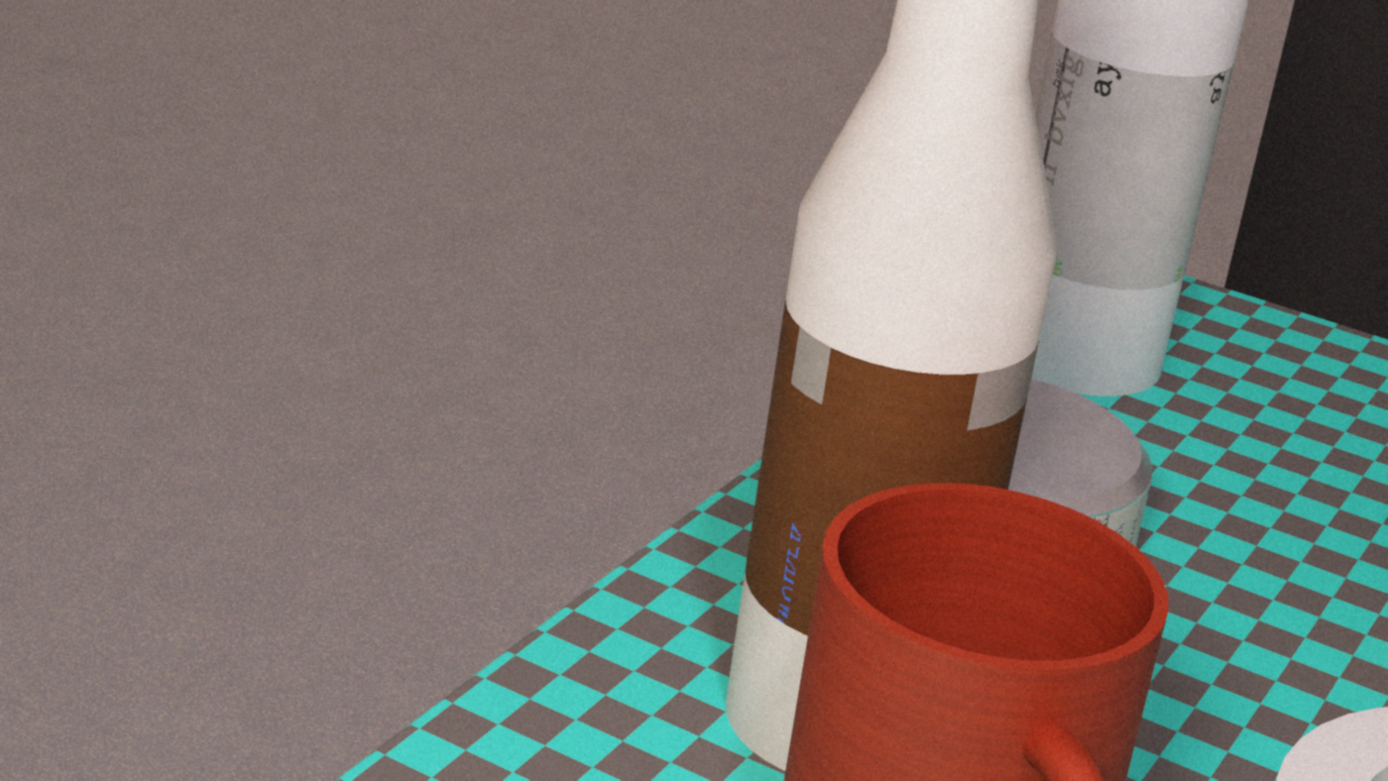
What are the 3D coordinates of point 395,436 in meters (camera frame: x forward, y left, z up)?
(2.588, 0.340, -0.052)

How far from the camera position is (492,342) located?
111.44 inches

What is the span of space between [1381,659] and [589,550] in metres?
1.802

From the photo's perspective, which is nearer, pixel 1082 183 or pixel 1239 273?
pixel 1082 183

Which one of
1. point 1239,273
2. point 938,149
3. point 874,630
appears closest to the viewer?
point 874,630

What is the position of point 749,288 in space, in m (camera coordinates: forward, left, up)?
(3.065, -0.074, 0.137)

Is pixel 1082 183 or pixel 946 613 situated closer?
pixel 946 613

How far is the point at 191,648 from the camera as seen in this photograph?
2.172 metres

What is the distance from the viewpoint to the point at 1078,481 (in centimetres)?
64.3

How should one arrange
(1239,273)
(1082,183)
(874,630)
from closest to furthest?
(874,630)
(1082,183)
(1239,273)

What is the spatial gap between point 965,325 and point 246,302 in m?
2.427

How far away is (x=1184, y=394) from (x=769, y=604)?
28.0cm

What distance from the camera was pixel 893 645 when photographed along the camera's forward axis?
1.476 feet

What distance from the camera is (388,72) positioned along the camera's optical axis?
143.66 inches

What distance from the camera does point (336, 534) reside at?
238.6 cm

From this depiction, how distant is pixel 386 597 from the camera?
2.291 metres

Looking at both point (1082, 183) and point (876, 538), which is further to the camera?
point (1082, 183)

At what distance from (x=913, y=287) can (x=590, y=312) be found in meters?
2.449

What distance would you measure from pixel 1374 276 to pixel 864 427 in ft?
2.473

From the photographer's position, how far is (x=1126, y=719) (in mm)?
463

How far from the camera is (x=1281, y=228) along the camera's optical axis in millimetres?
1214

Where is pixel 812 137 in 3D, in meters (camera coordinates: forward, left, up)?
(3.614, -0.188, 0.402)

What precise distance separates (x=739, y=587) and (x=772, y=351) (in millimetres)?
2268
